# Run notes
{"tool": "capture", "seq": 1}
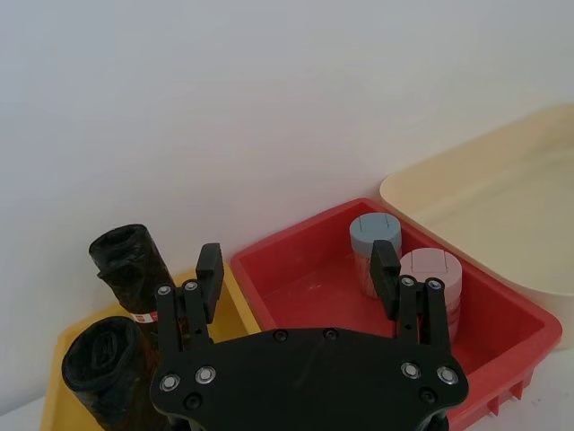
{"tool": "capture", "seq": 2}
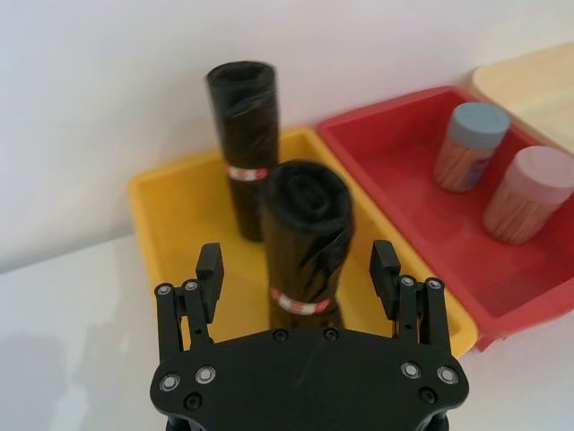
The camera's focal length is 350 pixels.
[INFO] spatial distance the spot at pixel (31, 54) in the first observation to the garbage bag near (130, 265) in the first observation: 17 cm.
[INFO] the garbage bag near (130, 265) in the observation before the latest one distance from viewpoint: 28 cm.
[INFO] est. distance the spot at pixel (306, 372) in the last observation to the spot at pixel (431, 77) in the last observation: 39 cm.
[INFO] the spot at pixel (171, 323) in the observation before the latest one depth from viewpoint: 13 cm.
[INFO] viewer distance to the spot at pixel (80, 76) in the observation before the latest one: 27 cm.
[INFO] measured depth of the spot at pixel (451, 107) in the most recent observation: 40 cm.
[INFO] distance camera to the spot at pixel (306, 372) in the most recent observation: 10 cm.
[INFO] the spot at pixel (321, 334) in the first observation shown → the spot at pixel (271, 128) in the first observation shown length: 28 cm.
